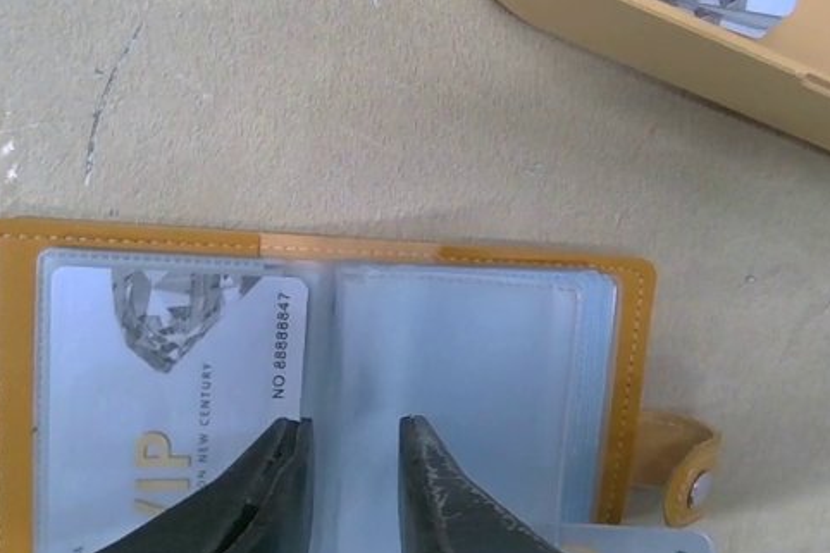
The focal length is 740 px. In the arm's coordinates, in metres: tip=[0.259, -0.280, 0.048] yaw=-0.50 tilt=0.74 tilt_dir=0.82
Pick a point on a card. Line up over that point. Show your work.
Card: pixel (171, 335)
Going straight down, the gripper lands at: (337, 405)
Gap right in the image ≈ -0.036 m
Gap up in the image ≈ 0.018 m
Image right, in the arm's axes = (cos(yaw), sin(yaw)) = (cos(-0.50), sin(-0.50)) = (0.878, -0.479)
Image up, in the arm's axes = (-sin(yaw), cos(yaw)) = (0.479, 0.878)
Move = gap right · image right + gap up · image up = -0.036 · (0.878, -0.479) + 0.018 · (0.479, 0.878) = (-0.023, 0.033) m
Target = tip + move = (0.259, -0.280) + (-0.023, 0.033) = (0.236, -0.247) m
Distance to move = √((-0.023)² + 0.033²) = 0.040 m
Lined up to begin with (within 0.02 m)? 0.040 ≥ 0.02, so no
